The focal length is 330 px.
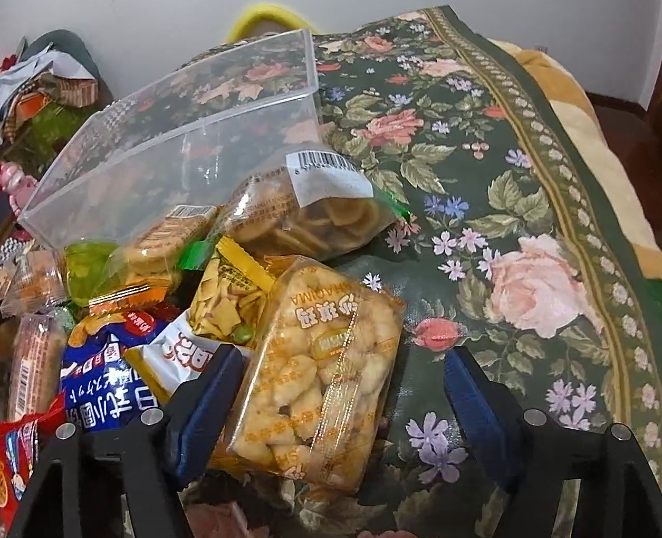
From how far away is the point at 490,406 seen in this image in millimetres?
71

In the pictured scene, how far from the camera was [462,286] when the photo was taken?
0.469 ft

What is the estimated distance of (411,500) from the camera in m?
0.091

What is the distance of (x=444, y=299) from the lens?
142mm

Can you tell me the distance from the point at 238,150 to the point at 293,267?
0.096m

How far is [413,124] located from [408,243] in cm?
11.6

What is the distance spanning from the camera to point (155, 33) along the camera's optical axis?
1036 mm

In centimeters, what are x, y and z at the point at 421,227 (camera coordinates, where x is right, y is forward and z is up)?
(4.8, 16.8, 2.2)

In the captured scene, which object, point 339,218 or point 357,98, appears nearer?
point 339,218

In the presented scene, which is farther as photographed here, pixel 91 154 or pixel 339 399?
pixel 91 154

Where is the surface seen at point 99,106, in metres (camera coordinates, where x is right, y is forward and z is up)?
(-1.166, 1.179, 0.812)

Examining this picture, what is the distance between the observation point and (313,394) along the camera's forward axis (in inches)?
3.62

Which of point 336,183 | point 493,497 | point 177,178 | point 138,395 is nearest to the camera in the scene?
point 493,497

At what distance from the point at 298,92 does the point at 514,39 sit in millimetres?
1594

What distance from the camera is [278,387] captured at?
0.296 ft

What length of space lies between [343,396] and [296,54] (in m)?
0.284

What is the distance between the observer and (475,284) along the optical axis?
0.142 m

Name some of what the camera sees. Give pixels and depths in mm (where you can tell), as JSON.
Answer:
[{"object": "blue pack", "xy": [103, 389], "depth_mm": 101}, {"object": "clear bin", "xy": [182, 168]}]
